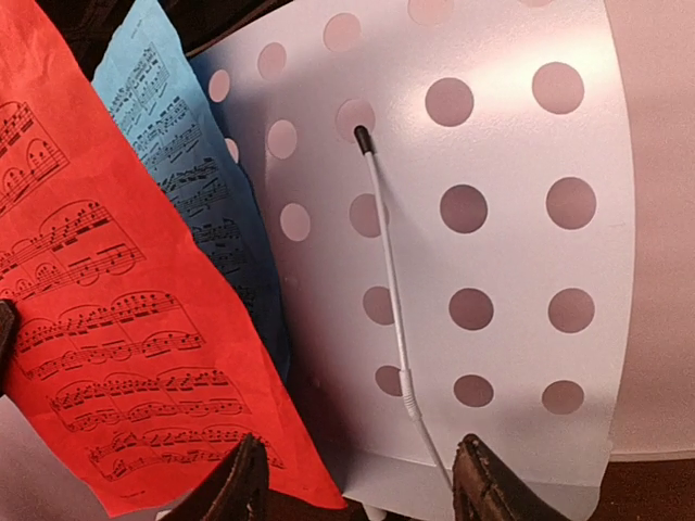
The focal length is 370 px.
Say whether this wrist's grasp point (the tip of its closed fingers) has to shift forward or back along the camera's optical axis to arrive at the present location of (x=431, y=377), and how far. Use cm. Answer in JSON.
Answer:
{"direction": "forward", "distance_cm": 7.8}

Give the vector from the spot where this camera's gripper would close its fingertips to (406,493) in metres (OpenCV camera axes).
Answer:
(0.028, 0.074, 0.079)

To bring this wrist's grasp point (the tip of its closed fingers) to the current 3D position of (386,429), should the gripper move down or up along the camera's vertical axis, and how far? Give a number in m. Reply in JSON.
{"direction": "down", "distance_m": 0.043}

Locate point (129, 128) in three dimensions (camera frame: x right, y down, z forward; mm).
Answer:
(-168, -97, 230)

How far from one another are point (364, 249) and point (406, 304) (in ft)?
0.105

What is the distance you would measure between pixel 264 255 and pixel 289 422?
0.090 metres

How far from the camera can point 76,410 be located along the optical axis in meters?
0.175

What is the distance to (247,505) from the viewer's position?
0.252 feet

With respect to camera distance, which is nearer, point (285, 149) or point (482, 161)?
point (482, 161)

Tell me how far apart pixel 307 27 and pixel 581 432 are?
0.232 m

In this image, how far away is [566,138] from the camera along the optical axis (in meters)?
0.114

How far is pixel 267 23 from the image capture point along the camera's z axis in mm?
163

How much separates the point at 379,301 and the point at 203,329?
0.081m

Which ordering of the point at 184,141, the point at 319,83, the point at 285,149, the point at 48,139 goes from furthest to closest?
the point at 184,141 → the point at 285,149 → the point at 319,83 → the point at 48,139

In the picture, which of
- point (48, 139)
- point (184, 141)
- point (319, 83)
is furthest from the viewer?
point (184, 141)

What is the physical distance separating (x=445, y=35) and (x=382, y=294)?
11.7 centimetres

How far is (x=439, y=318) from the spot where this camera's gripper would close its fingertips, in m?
0.082

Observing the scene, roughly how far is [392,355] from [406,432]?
0.051 metres

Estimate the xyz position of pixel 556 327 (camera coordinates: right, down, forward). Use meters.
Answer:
(0.083, 0.028, 0.133)

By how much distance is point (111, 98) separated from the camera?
0.223 meters

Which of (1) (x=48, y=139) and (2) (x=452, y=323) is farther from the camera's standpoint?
(2) (x=452, y=323)

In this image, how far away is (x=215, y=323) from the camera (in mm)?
145

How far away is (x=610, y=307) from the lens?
11.9 centimetres

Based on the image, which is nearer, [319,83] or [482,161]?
[482,161]

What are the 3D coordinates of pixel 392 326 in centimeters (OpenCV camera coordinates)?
(1.9, 3.2, 17.3)

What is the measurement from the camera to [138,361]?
15.9cm

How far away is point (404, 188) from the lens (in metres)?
0.152
